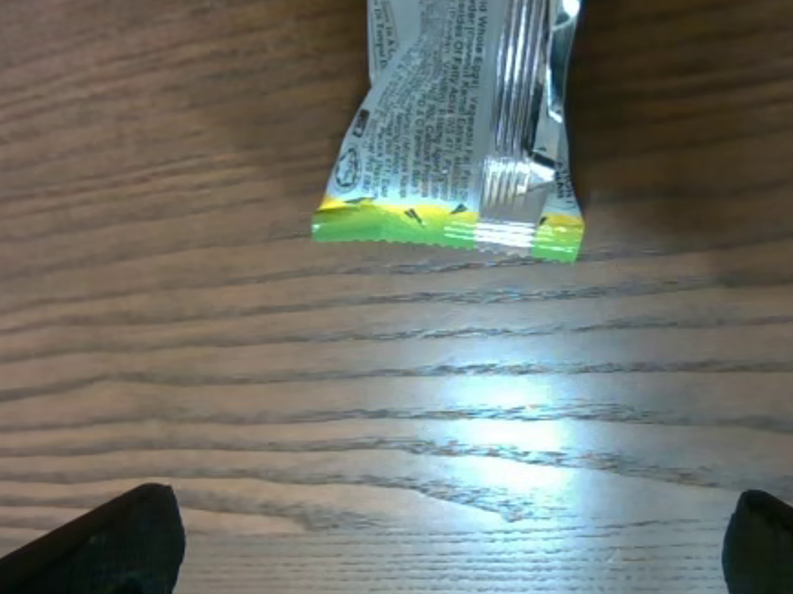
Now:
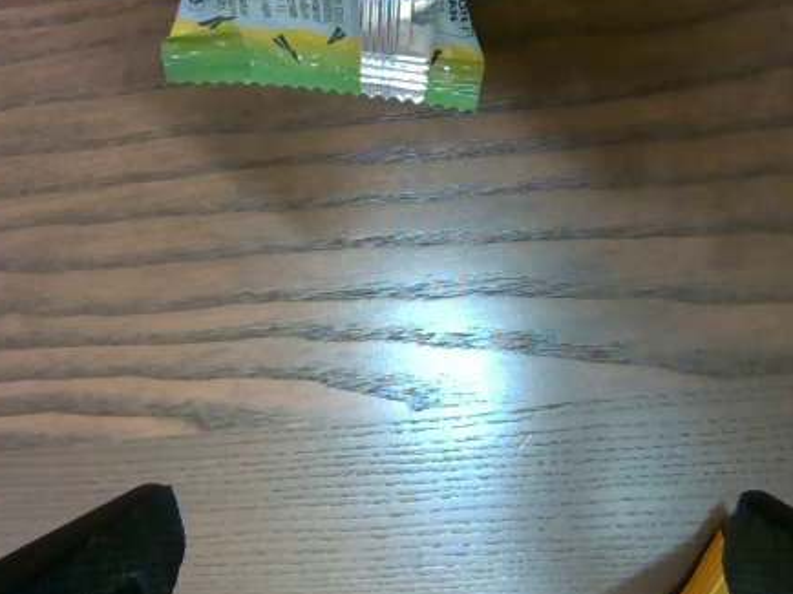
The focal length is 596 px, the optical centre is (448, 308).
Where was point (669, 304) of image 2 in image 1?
[755, 432]
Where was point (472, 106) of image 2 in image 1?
[571, 259]
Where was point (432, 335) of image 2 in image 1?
[527, 453]
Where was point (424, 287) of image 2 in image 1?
[521, 410]
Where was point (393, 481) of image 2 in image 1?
[484, 587]
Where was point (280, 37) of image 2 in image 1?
[410, 210]
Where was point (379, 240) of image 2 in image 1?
[481, 367]
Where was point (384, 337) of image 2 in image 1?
[482, 453]
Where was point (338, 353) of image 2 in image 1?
[439, 466]
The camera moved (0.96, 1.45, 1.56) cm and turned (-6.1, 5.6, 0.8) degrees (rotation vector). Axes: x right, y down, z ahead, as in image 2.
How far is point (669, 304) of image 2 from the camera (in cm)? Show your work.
Same point in image 1: (755, 432)
Lens distortion: small
With the camera's turn undone = (755, 432) rotated by (6.1, -5.6, -0.8) degrees = (682, 359)
Shift in y = 359 - 304 = 55 px
Pixels from centre = 359 - 308 = 51 px
Depth = (focal length · move down - pixels from centre · move ahead) / shift = (596 · 1.45 - 51 · 1.56) / 55 = (864.2 - 79.56) / 55 = 784.64 / 55 = 14.3 cm
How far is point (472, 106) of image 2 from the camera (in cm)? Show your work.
Same point in image 1: (571, 259)
Lens distortion: small
With the camera's turn undone = (571, 259) rotated by (6.1, -5.6, -0.8) degrees = (511, 194)
Shift in y = 194 - 106 = 88 px
Pixels from centre = 194 - 308 = -114 px
Depth = (focal length · move down - pixels from centre · move ahead) / shift = (596 · 1.45 - (-114) · 1.56) / 88 = (864.2 - (-177.84)) / 88 = 1042.04 / 88 = 11.8 cm
